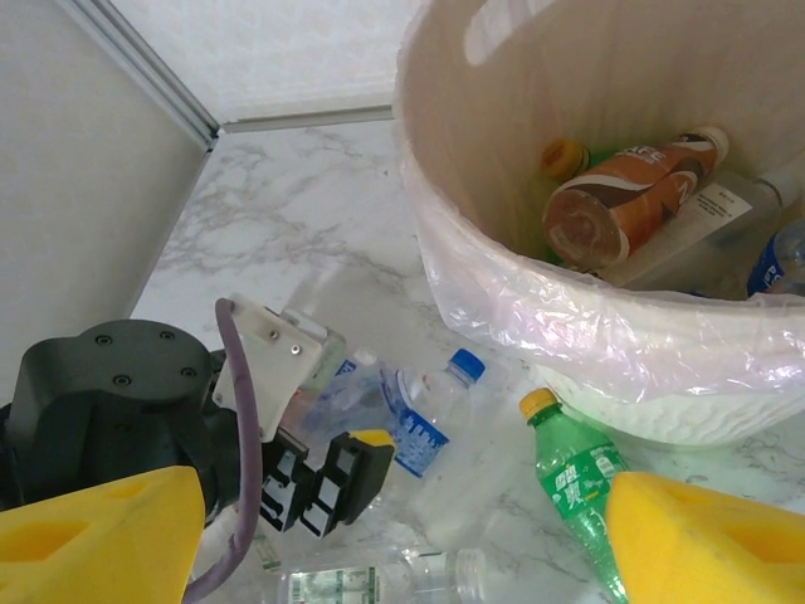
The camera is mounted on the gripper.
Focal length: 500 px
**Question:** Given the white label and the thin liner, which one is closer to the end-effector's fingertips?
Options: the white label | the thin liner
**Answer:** the thin liner

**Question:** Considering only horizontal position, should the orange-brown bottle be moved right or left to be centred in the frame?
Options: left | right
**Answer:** left

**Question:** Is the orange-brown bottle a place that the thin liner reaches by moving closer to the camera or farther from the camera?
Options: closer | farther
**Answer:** farther

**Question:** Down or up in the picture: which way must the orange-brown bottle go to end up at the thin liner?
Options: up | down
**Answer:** down

